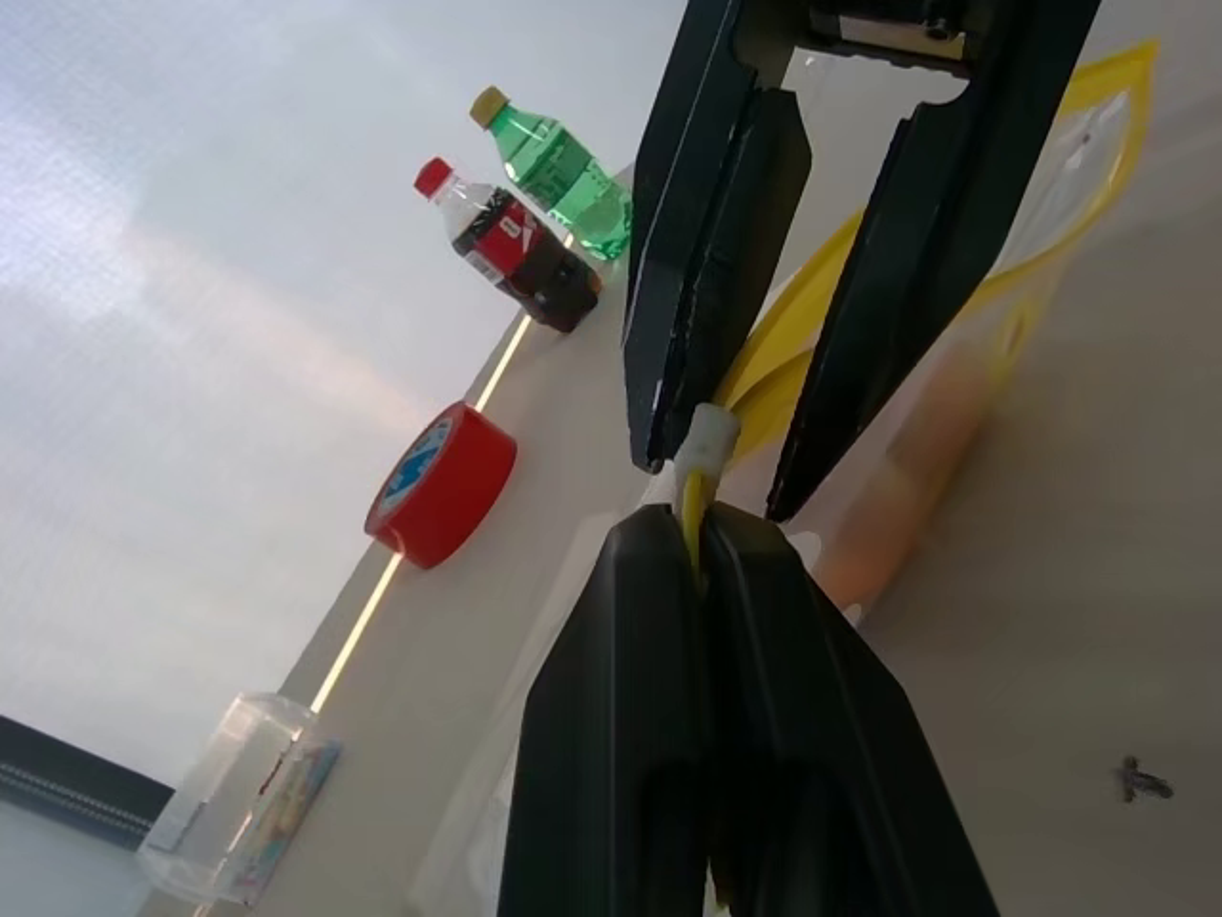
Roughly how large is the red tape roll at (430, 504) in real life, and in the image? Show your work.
Actual size ≈ 10.3 cm
Endpoints: (397, 551), (489, 422)
Size in pixels = √((489 − 397)² + (551 − 422)²) = 158 px
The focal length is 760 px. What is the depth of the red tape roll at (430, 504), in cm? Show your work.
Depth = focal length × actual size / size in pixels = 760 × 10.3 / 158 = 49.5 cm
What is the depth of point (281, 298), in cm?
82.5
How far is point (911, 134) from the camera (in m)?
0.095
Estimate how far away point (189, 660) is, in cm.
76.7
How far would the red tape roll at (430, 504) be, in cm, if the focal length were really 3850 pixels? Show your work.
Depth = focal length × actual size / size in pixels = 3850 × 10.3 / 158 = 251.0 cm
